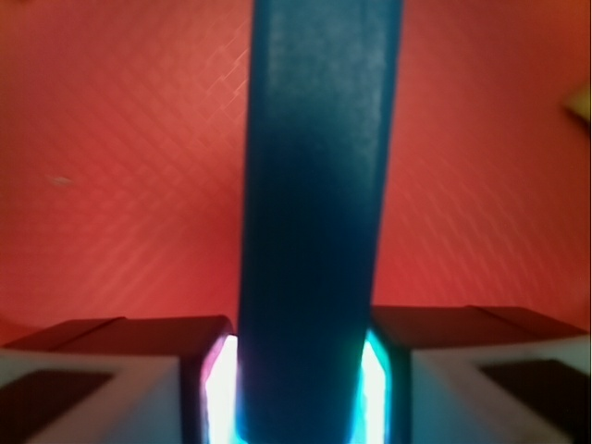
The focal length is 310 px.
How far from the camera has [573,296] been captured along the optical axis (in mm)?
155

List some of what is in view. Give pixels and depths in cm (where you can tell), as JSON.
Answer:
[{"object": "blue block", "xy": [314, 203]}, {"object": "red tray", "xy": [120, 186], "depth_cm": 13.0}]

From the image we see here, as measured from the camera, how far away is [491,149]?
132mm

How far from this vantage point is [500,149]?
0.132 metres

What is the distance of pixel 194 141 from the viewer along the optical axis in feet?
0.416

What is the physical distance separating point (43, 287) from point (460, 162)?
0.205m

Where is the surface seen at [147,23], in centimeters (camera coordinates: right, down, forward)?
(-5.2, -7.9, 11.3)

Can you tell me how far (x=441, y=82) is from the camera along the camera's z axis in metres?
0.123

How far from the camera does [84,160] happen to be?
12.7 cm

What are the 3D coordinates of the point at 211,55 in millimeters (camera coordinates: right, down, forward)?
(-28, -68, 118)

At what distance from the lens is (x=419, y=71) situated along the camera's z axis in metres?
0.121

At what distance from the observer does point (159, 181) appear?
0.130m

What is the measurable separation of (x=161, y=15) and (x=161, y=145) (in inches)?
1.99

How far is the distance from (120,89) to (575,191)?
21.7cm

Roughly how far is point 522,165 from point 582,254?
69 millimetres
